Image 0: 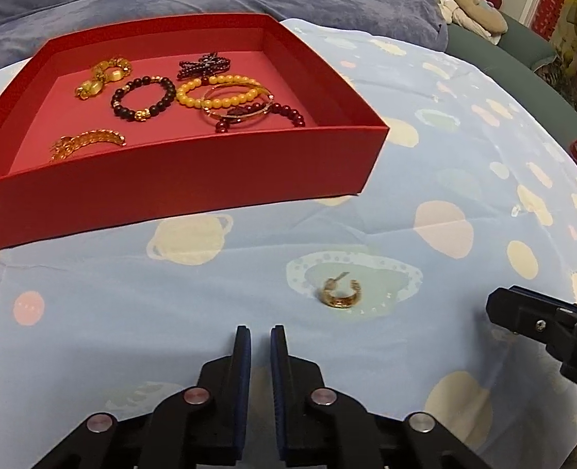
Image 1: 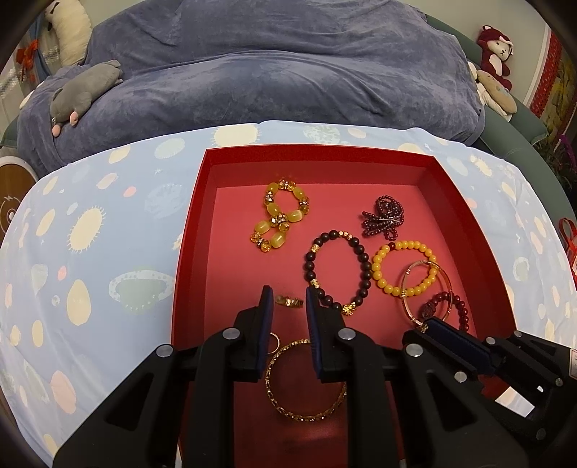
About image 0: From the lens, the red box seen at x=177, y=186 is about 5.6 inches away.
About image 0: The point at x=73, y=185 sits 4.6 inches from the camera.
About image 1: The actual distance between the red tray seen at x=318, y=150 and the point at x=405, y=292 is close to 5.7 inches.
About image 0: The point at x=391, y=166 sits 8.7 inches from the camera.
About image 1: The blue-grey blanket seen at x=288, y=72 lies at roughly 23.1 inches from the camera.
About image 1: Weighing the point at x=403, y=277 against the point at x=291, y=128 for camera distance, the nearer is the point at x=403, y=277.
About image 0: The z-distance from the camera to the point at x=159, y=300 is 5.2 inches.
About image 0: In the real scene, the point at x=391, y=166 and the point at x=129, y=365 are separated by 8.1 inches, point to point.
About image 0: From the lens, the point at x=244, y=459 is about 3.9 inches away.
